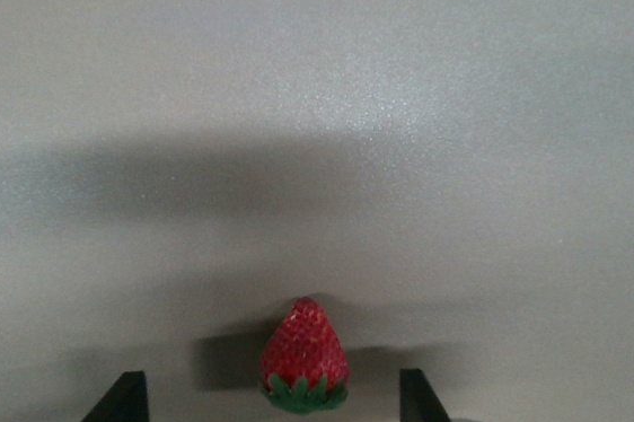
The small red strawberry at <304, 362> less wide than 2 in?
Answer:
Yes
distance from camera to the small red strawberry at <304, 362>?
Answer:
5.4 in
